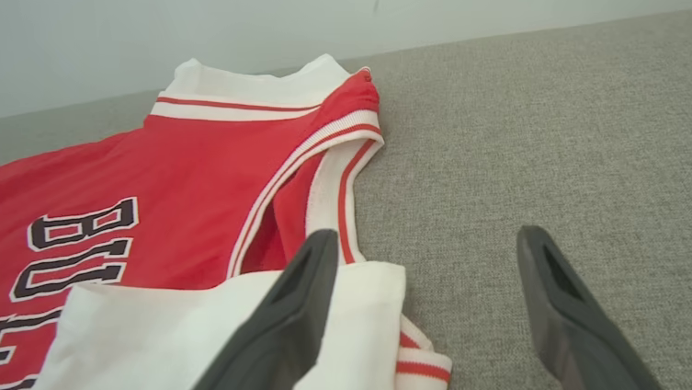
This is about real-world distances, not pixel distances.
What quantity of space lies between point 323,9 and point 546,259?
490 millimetres

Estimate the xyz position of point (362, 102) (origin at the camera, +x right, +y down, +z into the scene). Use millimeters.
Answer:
(9, -46, 228)

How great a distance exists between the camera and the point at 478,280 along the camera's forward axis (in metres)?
0.163

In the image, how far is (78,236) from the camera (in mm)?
253

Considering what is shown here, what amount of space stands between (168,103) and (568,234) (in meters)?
0.256

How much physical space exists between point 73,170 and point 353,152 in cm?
19.0

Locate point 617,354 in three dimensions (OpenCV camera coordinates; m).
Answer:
(0.042, 0.025, 0.065)

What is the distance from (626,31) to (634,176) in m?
0.186

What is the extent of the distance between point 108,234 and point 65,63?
0.494 m

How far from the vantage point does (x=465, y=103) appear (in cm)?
26.1

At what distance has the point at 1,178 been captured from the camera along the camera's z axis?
1.037ft

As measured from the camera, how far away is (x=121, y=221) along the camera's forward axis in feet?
0.819

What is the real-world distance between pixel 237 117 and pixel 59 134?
0.186m

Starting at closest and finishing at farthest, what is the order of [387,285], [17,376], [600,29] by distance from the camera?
[387,285] → [17,376] → [600,29]

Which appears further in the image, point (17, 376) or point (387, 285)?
point (17, 376)

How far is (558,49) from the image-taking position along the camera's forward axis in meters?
0.298

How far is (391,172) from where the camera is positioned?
225mm

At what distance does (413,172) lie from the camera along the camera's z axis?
0.725 ft

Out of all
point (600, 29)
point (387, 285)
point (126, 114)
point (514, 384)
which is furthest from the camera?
point (126, 114)

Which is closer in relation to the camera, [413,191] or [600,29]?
[413,191]

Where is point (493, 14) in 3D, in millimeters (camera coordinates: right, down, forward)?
(160, -200, 476)

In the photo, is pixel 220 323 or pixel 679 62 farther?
pixel 679 62

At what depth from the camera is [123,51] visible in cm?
61.1
